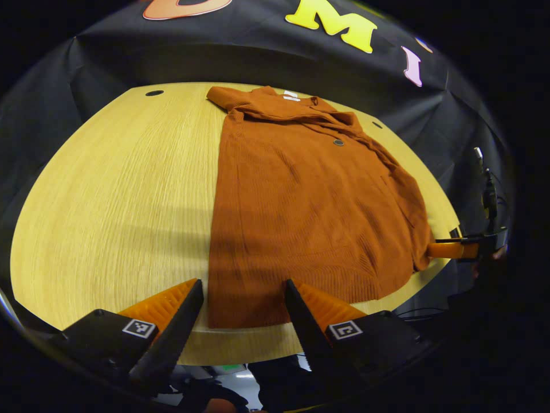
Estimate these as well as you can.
Quick sanity check: point (247,195) more than 300 mm out from the camera? Answer yes or no.
Answer: no
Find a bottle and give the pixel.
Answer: no bottle in this image
Depth check: which is nearer the camera, the table located at (113,200) or point (243,151)?
Answer: the table located at (113,200)
Locate the garment and estimate the distance from the camera (millimeters).
Answer: (307,206), 208 mm
Order point (264,334) and point (228,147) by distance to the camera: which is closest?
Answer: point (264,334)
